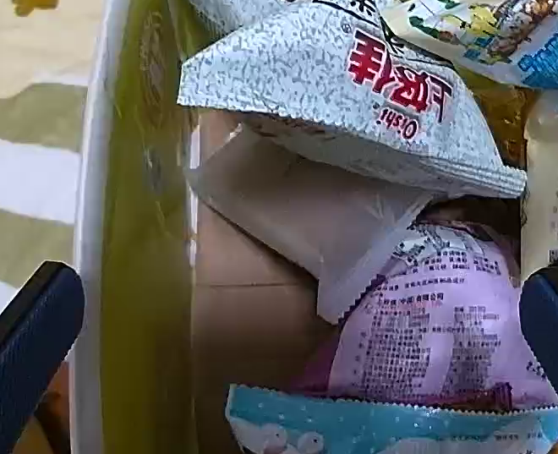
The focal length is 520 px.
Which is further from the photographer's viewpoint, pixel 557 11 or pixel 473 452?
pixel 473 452

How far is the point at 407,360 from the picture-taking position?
0.169m

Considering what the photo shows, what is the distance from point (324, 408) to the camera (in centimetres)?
15.8

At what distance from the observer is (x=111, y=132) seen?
0.135 meters

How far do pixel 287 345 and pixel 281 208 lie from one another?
2.74 inches

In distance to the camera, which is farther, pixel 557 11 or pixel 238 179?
pixel 238 179

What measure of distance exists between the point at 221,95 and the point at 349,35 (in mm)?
41

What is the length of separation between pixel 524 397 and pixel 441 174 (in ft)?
0.302

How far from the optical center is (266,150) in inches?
8.56

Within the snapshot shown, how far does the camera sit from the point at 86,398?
117 mm

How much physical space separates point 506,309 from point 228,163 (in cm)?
12.9

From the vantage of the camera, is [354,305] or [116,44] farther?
[354,305]

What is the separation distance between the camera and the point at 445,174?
155mm

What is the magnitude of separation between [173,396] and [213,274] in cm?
6.7

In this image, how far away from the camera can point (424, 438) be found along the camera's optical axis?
0.158m

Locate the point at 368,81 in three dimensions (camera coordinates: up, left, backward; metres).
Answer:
(0.038, -0.024, -0.133)

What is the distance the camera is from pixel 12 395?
77 mm

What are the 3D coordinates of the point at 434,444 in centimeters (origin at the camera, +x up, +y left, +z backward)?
(-7.4, -4.9, -15.8)

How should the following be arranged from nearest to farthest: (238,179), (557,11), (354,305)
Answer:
(557,11) → (354,305) → (238,179)

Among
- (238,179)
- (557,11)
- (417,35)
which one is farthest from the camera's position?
(238,179)

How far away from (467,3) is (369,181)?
77mm

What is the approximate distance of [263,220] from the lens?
21.4cm

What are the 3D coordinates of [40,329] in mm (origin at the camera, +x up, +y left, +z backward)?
(-21, 44, -89)
